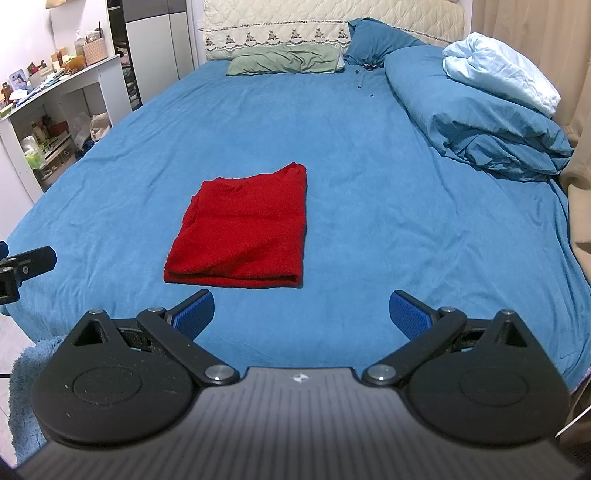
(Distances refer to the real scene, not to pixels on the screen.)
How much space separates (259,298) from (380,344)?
7.51 inches

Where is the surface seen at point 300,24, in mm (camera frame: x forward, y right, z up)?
(1393, 0, 1375)

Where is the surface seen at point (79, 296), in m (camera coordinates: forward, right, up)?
(0.389, -0.429, -0.121)

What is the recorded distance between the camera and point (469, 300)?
0.392m

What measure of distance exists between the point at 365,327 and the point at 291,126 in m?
0.689

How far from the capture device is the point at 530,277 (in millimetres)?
410

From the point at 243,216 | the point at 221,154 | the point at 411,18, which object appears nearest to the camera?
the point at 243,216

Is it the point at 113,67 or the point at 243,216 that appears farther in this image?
the point at 113,67

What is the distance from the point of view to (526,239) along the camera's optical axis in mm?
484

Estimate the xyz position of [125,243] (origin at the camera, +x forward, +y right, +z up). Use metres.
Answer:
(0.482, -0.363, -0.018)

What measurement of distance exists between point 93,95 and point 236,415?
1.635 m

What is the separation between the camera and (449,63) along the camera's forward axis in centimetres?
67.4

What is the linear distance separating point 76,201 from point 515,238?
1157mm

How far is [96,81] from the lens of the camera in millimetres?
867

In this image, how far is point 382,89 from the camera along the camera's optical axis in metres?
1.159

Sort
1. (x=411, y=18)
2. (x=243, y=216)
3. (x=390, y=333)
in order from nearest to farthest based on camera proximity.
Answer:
(x=390, y=333)
(x=243, y=216)
(x=411, y=18)

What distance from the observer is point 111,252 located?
1.521 feet

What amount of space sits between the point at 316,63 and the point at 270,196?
1165mm

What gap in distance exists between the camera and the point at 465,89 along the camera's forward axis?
2.029 feet

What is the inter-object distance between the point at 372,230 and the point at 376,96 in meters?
0.851

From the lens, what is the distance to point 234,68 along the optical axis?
4.335 ft

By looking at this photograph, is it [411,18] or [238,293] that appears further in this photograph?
[411,18]

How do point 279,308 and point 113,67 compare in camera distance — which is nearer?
point 279,308
